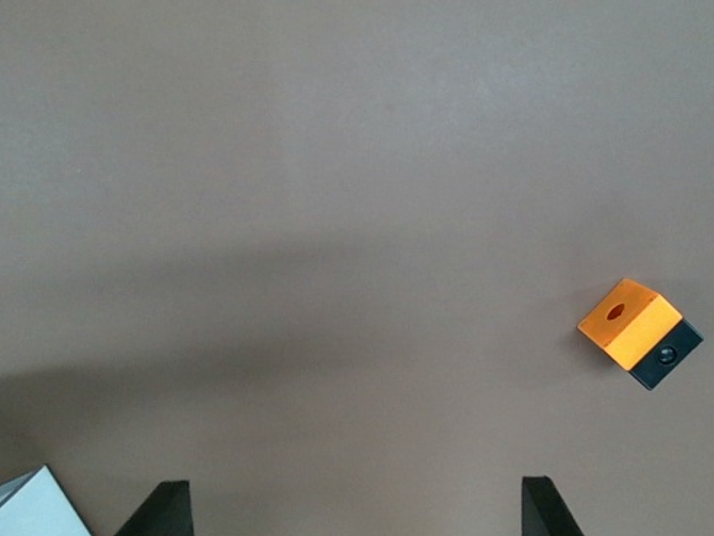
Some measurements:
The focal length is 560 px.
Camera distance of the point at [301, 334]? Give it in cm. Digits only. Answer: 58.2
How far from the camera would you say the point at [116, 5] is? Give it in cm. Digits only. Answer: 52.4
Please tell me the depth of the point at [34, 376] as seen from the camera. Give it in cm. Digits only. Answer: 59.8
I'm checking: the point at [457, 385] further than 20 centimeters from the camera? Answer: Yes
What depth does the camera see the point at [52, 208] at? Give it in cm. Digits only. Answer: 56.4
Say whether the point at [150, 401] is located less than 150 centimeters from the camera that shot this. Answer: Yes
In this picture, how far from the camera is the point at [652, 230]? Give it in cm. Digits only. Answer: 54.9
